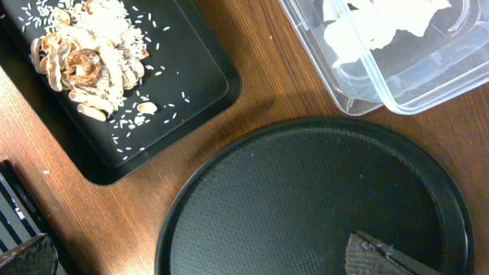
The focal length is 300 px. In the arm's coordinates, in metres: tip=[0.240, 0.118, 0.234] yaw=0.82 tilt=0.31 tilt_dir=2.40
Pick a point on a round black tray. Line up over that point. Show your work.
Round black tray: at (320, 178)
Where the gripper would land: (202, 141)
Offset right in the image ≈ 0.134 m
Offset up in the image ≈ -0.041 m
Image right, in the arm's axes = (cos(yaw), sin(yaw)) = (cos(0.82), sin(0.82)) = (0.682, 0.731)
Image up, in the arm's axes = (-sin(yaw), cos(yaw)) = (-0.731, 0.682)
Move = offset right * image right + offset up * image up = 0.134 * (0.682, 0.731) + (-0.041) * (-0.731, 0.682) = (0.121, 0.070) m
Goal = tip + move = (0.240, 0.118) + (0.121, 0.070) = (0.361, 0.188) m
Length of the move = sqrt(0.121^2 + 0.070^2) = 0.140 m
Lined up already (within 0.02 m)? 0.140 >= 0.02, so no
